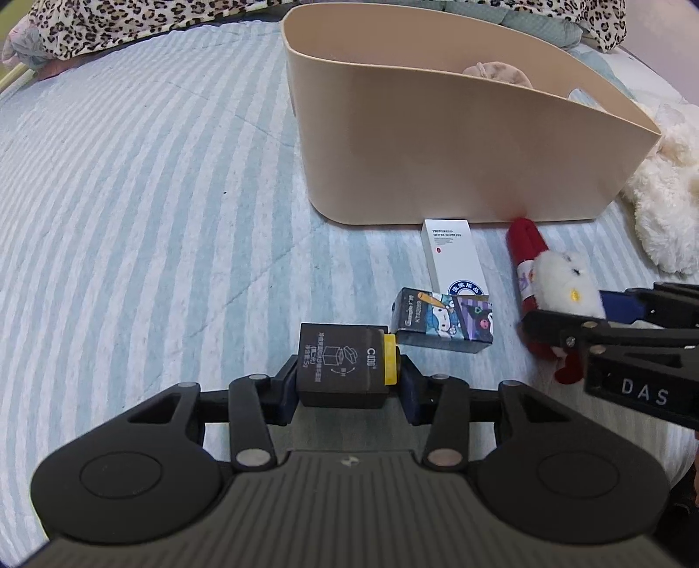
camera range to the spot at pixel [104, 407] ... 134 mm
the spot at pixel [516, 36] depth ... 240 mm
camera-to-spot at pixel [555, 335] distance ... 134 mm
